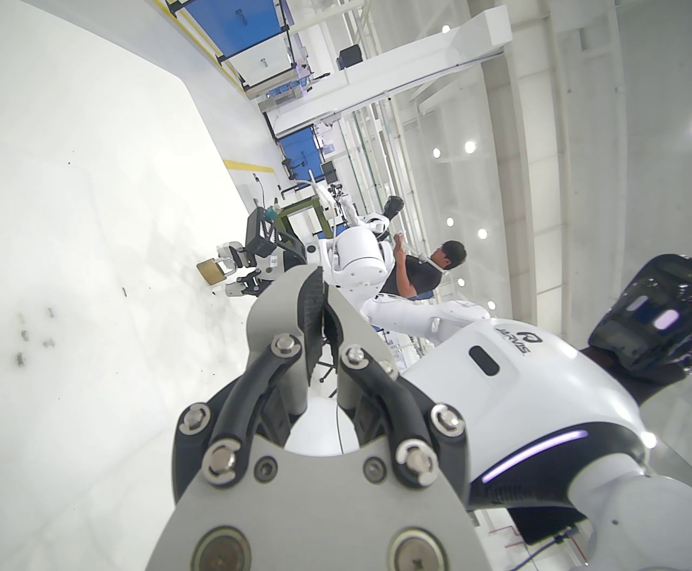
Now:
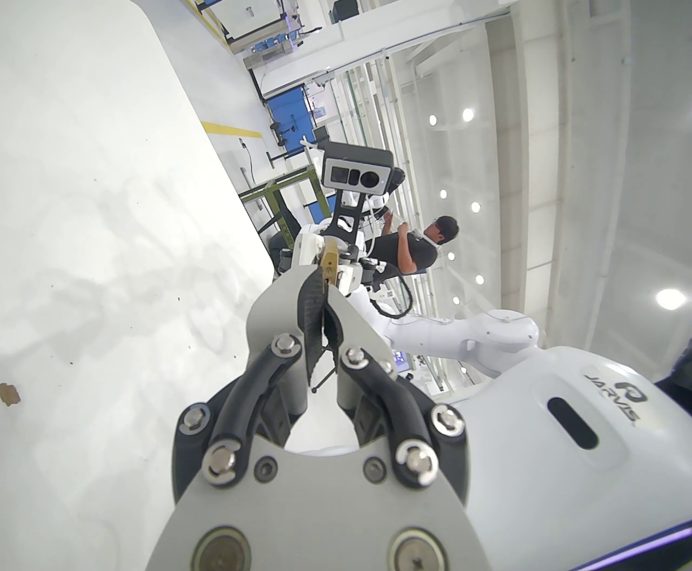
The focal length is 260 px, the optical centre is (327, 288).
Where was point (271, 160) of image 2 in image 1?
[282, 192]
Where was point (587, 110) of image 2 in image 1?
[581, 137]
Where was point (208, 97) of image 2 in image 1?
[230, 137]
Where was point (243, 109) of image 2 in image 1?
[257, 147]
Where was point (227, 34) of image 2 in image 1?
[243, 82]
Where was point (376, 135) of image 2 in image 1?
[382, 168]
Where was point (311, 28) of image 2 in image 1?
[319, 74]
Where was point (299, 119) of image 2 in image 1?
[309, 155]
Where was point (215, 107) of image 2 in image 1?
[235, 147]
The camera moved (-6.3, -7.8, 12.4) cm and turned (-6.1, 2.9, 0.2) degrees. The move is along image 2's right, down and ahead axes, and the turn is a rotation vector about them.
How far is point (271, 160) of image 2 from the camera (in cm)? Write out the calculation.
Same point in image 1: (282, 192)
Lens distortion: small
Without the rotation = (282, 192) rotated by (6.1, -2.9, -0.2) degrees = (265, 158)
Disparity in x = 265 - 271 = -6 px, too small to triangulate
Estimated depth ≈ 429.8 cm
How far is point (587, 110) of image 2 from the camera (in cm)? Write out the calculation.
Same point in image 1: (581, 137)
Lens distortion: too large to triangulate
Estimated depth ≈ 242.5 cm
